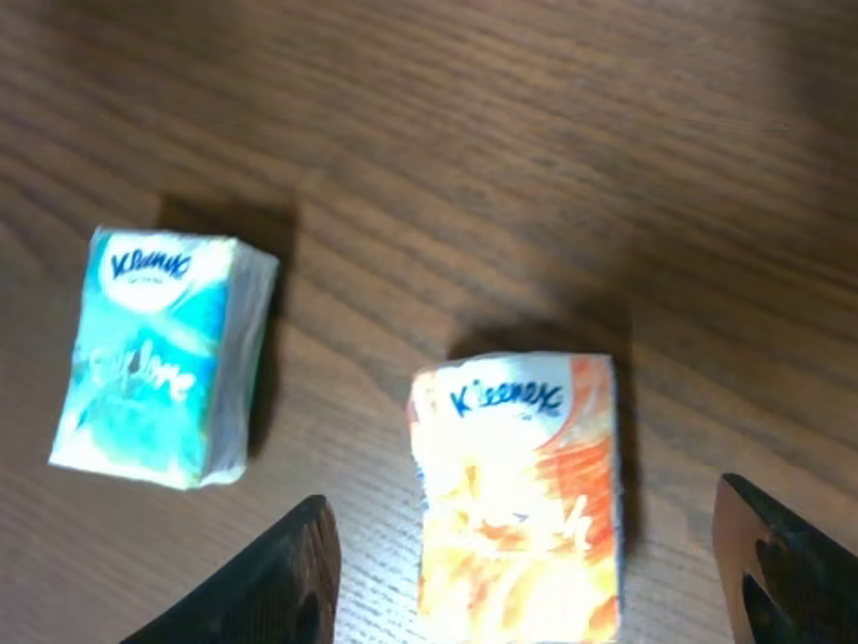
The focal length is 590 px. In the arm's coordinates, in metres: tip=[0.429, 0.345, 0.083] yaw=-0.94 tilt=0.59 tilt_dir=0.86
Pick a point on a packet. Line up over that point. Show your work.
Packet: at (513, 412)
Going straight down, the gripper lands at: (543, 494)
Gap right in the image ≈ -0.007 m
Gap up in the image ≈ 0.021 m
Image right, in the arm's axes = (cos(yaw), sin(yaw)) = (cos(-0.94), sin(-0.94)) = (0.590, -0.808)
Image up, in the arm's axes = (-sin(yaw), cos(yaw)) = (0.808, 0.590)
Move = gap right · image right + gap up · image up = -0.007 · (0.590, -0.808) + 0.021 · (0.808, 0.590) = (0.013, 0.018) m
Goal = tip + move = (0.429, 0.345) + (0.013, 0.018) = (0.442, 0.363) m
Length of the move = √(0.013² + 0.018²) = 0.022 m
Lined up to begin with (within 0.02 m)? 0.022 ≥ 0.02, so no
